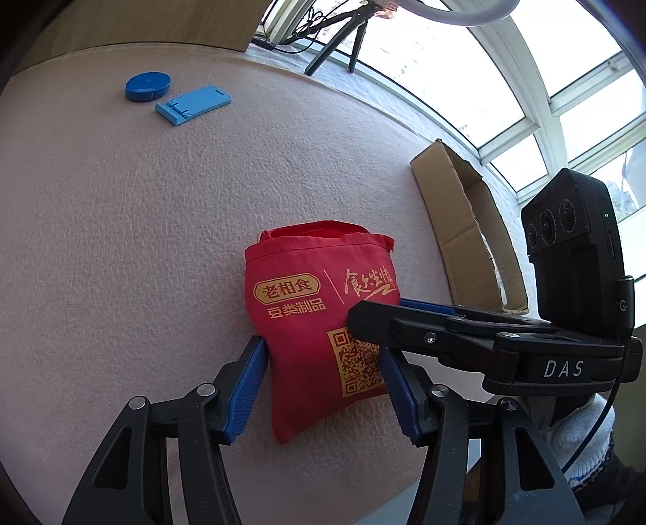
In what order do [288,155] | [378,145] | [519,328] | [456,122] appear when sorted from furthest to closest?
[456,122] > [378,145] > [288,155] > [519,328]

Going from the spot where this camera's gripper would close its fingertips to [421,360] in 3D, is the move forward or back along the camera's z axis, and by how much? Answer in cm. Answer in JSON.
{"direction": "forward", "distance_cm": 7.9}

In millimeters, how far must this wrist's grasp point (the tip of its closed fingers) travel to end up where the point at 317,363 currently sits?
22

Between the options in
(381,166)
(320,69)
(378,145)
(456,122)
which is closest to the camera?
(381,166)

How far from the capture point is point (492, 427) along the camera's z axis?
0.182 feet

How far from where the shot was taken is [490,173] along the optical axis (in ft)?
2.86

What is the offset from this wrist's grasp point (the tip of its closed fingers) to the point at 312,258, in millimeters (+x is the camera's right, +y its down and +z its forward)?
(-6, -44, 0)

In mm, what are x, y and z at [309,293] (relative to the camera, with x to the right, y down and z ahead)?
(-7, 9, 121)

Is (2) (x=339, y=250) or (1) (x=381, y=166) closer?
(2) (x=339, y=250)

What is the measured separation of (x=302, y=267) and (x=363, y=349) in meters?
0.05

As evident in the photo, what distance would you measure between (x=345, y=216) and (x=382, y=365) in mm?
151

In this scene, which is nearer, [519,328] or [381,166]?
[519,328]

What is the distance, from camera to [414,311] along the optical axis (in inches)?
3.94

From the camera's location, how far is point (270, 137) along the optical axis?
0.21 metres

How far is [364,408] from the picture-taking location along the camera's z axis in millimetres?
162

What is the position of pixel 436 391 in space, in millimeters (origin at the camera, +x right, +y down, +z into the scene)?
(38, 39, 72)

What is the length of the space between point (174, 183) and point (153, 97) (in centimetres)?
12.1

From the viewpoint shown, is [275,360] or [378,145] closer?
[275,360]

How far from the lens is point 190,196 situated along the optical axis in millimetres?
149

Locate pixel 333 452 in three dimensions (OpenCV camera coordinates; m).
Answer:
(0.006, 0.120, 0.137)

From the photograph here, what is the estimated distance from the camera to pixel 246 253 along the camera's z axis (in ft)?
0.45

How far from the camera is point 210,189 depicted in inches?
6.28

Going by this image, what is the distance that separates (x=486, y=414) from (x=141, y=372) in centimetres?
15.8

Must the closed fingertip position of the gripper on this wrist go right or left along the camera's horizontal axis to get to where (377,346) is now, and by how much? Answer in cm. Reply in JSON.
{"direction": "right", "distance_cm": 2.7}

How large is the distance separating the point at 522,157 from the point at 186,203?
1.39 m

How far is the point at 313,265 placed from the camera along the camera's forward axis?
12.9 centimetres

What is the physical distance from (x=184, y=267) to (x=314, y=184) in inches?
5.39
